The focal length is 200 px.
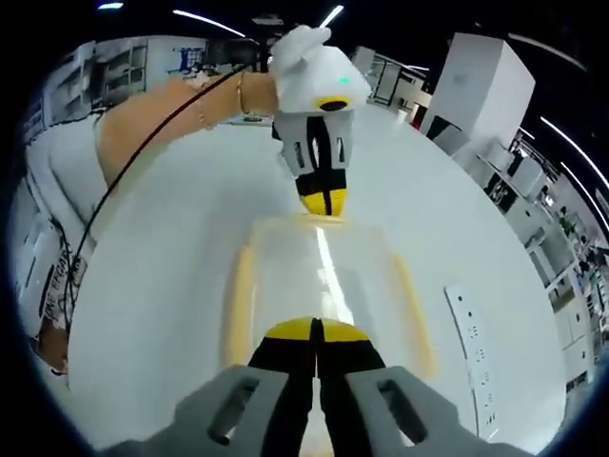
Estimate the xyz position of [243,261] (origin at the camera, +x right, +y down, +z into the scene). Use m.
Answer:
(-0.085, 0.035, 0.227)

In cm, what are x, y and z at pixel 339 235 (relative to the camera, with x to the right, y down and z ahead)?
(3.6, 0.6, 28.8)

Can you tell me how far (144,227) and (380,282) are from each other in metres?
0.349

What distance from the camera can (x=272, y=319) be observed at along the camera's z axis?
18.8 cm

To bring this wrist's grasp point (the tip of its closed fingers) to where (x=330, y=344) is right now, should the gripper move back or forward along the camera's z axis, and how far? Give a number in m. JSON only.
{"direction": "back", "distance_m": 0.048}

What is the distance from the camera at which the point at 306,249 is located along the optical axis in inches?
10.18

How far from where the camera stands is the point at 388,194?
39.7 centimetres

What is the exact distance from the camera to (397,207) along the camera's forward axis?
1.222 feet

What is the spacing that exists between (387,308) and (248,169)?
334mm

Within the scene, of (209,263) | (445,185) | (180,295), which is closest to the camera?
(180,295)

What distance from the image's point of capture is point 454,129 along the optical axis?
3.925ft

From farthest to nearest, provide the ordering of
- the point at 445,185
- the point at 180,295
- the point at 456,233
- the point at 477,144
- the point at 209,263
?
1. the point at 477,144
2. the point at 445,185
3. the point at 456,233
4. the point at 209,263
5. the point at 180,295

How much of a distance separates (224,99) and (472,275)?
1.564 feet

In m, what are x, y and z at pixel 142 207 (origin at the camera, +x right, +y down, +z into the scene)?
(-0.290, -0.042, 0.245)

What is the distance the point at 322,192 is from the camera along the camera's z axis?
0.199 meters

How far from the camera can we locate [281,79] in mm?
116

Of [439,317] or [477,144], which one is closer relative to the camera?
[439,317]

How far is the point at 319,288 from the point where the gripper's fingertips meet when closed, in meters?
0.098

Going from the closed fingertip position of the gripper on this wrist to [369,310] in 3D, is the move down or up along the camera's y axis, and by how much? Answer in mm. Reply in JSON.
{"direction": "down", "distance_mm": 37}

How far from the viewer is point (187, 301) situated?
177 mm

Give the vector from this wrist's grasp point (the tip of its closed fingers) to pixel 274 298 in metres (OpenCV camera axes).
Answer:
(-0.054, 0.016, 0.077)

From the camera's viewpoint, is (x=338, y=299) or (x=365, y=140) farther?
(x=365, y=140)

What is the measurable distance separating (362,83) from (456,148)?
148.1 centimetres

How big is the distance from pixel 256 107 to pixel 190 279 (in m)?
0.207

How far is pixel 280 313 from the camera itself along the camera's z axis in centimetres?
19.4

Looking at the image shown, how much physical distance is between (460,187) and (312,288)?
0.680 metres
